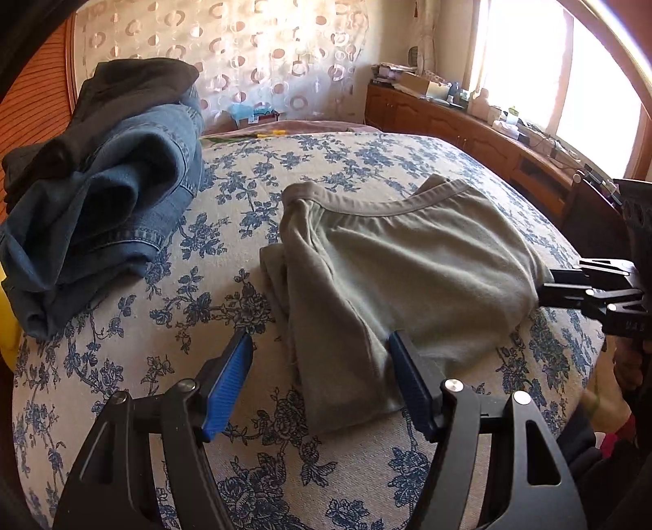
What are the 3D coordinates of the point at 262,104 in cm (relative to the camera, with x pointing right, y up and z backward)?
(-45.4, 132.9, -161.4)

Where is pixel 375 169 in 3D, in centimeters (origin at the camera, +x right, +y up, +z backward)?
(6.8, 12.8, -28.4)

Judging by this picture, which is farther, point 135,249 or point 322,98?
point 322,98

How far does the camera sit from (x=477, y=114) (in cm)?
121.3

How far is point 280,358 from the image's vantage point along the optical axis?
12.6cm

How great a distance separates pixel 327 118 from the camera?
185.4 cm

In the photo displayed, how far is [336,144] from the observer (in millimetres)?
335

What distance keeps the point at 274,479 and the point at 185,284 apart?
129mm

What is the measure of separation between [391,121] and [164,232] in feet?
6.787

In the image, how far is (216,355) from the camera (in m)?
0.123

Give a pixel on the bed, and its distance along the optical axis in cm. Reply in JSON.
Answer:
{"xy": [228, 294], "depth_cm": 15.0}

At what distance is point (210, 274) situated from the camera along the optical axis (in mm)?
160

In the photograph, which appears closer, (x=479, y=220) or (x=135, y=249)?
(x=135, y=249)

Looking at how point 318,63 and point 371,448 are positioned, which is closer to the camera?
point 371,448

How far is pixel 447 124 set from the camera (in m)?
1.253

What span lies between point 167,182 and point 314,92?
2107 mm

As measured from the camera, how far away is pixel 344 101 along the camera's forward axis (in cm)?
179.1

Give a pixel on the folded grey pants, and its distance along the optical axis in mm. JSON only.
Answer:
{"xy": [408, 277], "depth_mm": 130}

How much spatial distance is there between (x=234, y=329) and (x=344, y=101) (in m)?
2.253
